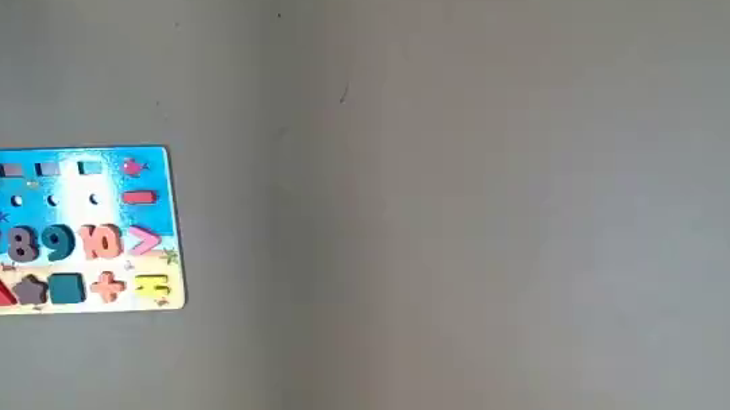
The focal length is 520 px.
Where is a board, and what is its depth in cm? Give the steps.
Position in the image: (84, 228)
Opposite edges: (83, 148), (87, 311)
Size in the image = √((87 - 83)² + (311 - 148)²) = 163 px
Actual size ≈ 17.9 cm
Distance = focal length × actual size / size in the image = 520 × 17.9 / 163 = 57.1 cm
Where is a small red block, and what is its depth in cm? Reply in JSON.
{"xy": [146, 197], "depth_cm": 54.8}
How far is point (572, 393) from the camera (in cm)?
60.5
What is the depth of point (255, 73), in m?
0.53
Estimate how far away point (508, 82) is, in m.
0.54
